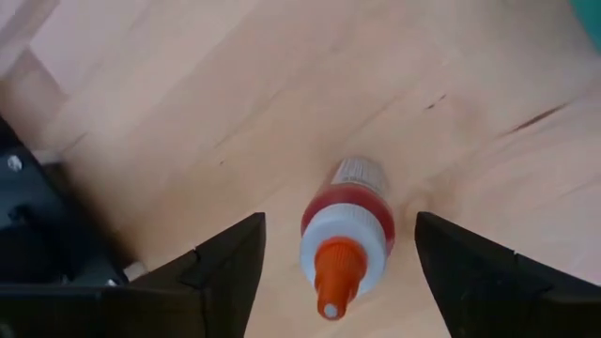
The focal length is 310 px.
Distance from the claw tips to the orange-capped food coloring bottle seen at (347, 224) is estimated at 1.6 cm.
